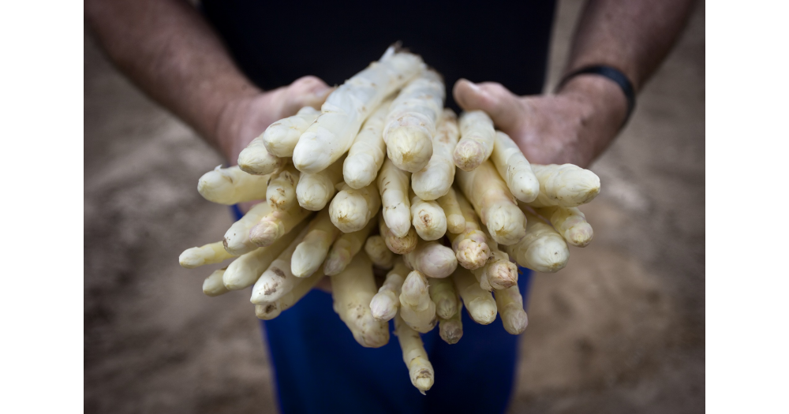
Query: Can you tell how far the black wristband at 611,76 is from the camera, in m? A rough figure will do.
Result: The distance from the camera to the black wristband at 611,76 is 0.49m.
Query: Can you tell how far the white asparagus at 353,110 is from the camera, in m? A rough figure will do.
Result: The distance from the camera to the white asparagus at 353,110 is 0.32m.
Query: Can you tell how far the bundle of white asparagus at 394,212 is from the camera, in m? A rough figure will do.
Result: The distance from the camera to the bundle of white asparagus at 394,212 is 0.28m.
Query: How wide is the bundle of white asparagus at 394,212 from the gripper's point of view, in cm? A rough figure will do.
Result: The width of the bundle of white asparagus at 394,212 is 20cm.
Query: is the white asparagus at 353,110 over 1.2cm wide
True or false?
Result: true
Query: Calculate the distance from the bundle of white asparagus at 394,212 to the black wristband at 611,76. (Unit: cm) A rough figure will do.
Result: The bundle of white asparagus at 394,212 and the black wristband at 611,76 sit about 31cm from each other.
